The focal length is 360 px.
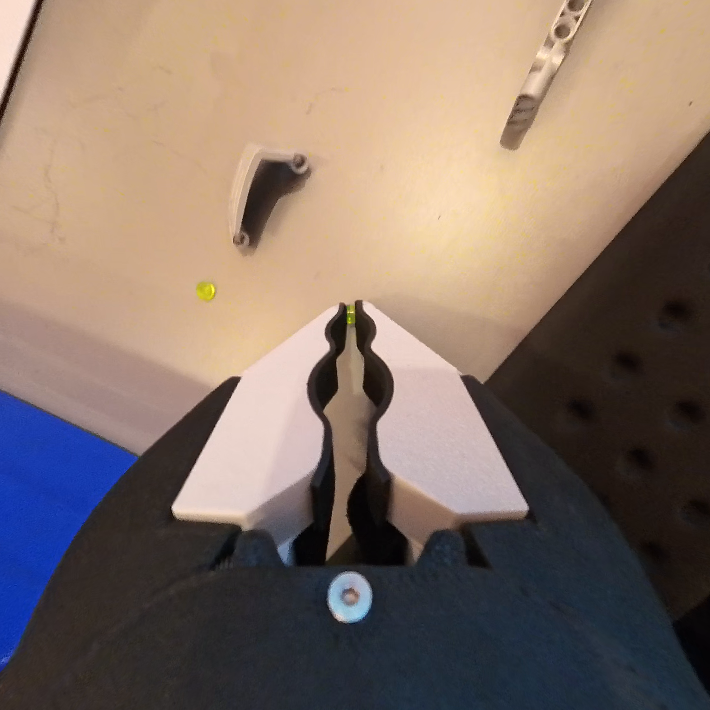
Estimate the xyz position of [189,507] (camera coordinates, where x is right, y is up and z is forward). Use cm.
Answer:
(-2.9, -2.7, 6.5)

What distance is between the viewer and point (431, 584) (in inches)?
2.03

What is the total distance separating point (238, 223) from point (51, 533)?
0.402ft

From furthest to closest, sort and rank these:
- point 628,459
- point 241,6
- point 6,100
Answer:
point 6,100 → point 241,6 → point 628,459

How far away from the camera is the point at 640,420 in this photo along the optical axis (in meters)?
0.122

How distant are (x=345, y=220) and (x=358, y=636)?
0.141 metres

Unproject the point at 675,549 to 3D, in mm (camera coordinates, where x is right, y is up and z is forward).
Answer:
(106, -64, 124)

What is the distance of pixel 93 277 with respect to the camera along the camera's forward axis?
0.177 meters

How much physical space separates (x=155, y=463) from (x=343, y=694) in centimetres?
5.2

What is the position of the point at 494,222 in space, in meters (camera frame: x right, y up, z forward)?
(0.055, 0.053, 0.142)

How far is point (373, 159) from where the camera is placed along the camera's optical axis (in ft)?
0.485

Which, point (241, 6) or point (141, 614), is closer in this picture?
point (141, 614)

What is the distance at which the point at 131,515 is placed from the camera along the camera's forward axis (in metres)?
0.064

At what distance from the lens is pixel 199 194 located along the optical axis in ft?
0.535

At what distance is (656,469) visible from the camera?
0.123 meters

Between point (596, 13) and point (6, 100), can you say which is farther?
point (6, 100)

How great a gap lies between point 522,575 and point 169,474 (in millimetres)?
63

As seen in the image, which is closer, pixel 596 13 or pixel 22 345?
pixel 596 13

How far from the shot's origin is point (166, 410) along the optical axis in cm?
17.8

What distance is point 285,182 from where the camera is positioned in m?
0.156

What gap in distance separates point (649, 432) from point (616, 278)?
53 millimetres

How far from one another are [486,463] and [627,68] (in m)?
0.154

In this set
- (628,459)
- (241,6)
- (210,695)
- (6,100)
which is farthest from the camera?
(6,100)
